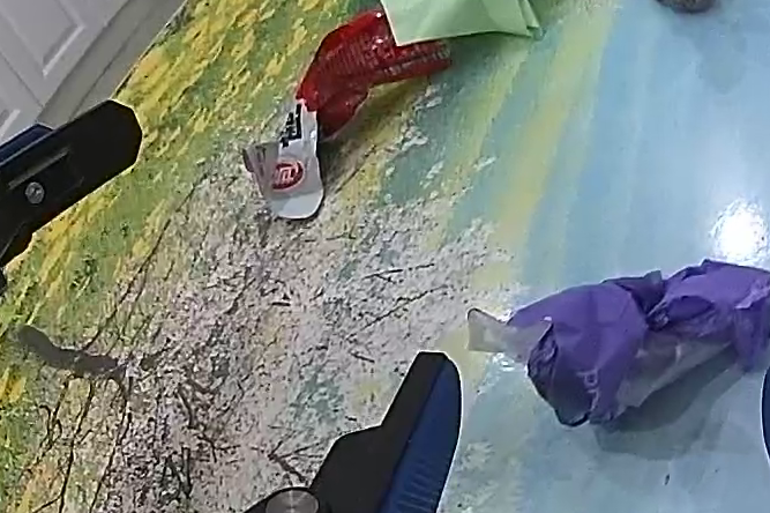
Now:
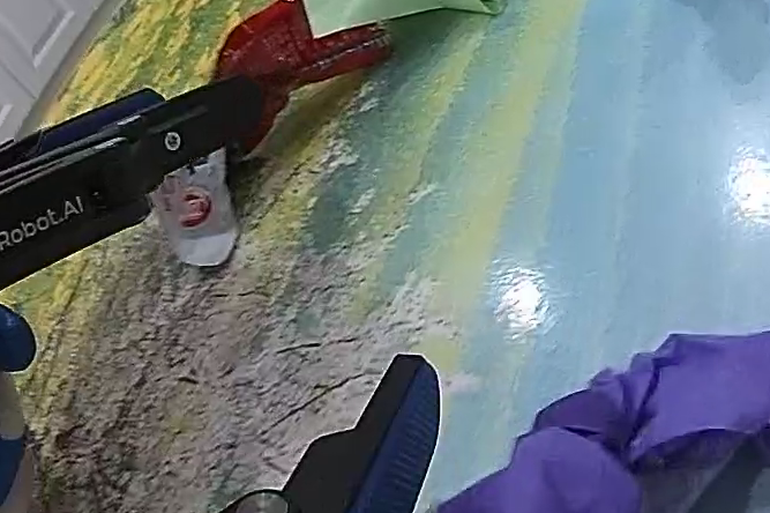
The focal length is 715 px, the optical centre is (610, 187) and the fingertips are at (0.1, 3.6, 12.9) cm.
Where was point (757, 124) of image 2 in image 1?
[734, 126]
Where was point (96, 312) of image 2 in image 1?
[181, 261]
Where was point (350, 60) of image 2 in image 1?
[417, 67]
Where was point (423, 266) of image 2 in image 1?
[485, 214]
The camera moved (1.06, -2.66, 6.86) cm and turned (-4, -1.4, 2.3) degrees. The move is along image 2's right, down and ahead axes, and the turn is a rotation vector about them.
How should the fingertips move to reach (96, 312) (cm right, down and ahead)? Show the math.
Match in image 1: (181, 261)
Lens distortion: too large to triangulate
Depth by eye ≈ 21.8 cm
Right of the camera ≈ -19.7 cm
Down from the camera ≈ 4.8 cm
Offset = (right, down, depth) - fingertips = (-19.7, 4.8, 21.8) - (0.1, 3.6, 12.9) = (-19.8, 1.2, 8.9) cm
Would closing now pinch that exact spot? no
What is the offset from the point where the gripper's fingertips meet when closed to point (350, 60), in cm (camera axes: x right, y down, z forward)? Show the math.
Match in image 1: (417, 67)
Lens distortion: too large to triangulate
Depth by eye ≈ 23.7 cm
Right of the camera ≈ -9.2 cm
Down from the camera ≈ -4.5 cm
Offset = (right, down, depth) - fingertips = (-9.2, -4.5, 23.7) - (0.1, 3.6, 12.9) = (-9.3, -8.1, 10.8) cm
Would closing now pinch that exact spot? no
